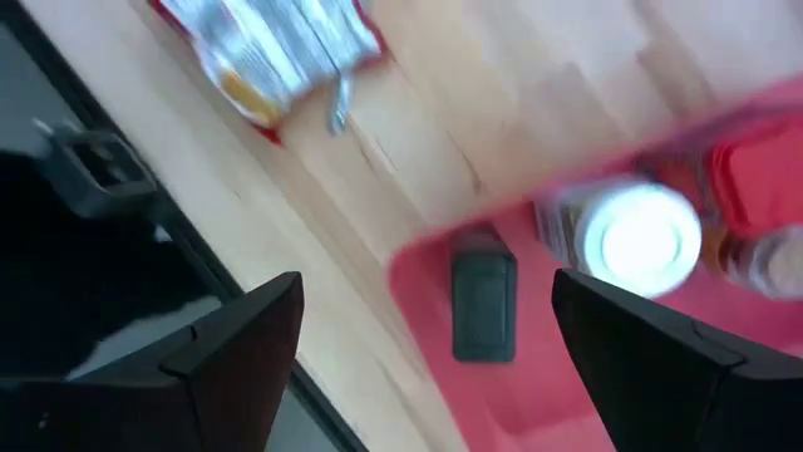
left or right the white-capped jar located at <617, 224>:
right
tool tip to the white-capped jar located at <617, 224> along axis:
5.6 centimetres
